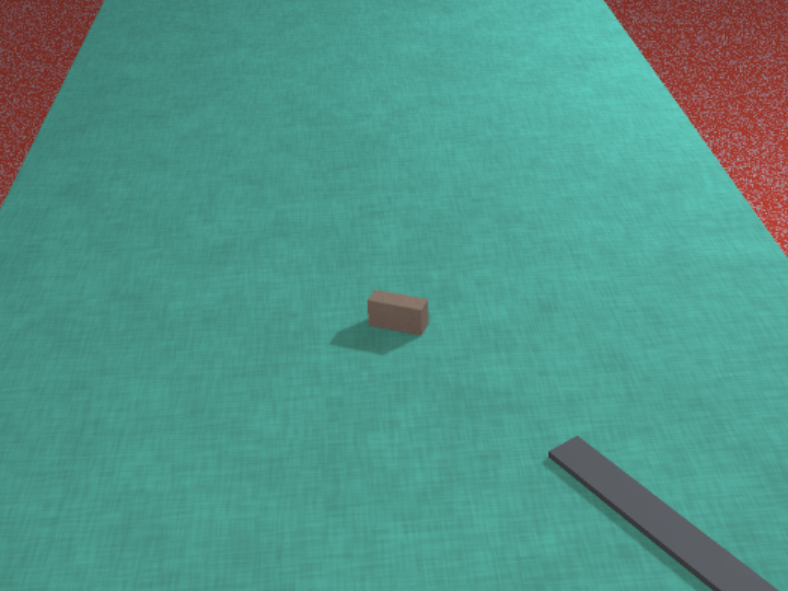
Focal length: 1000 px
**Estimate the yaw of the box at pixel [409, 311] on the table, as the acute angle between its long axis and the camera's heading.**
67 degrees

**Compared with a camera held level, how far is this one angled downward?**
34 degrees

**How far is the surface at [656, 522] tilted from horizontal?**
0 degrees

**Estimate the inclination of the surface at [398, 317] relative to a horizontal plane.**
90 degrees

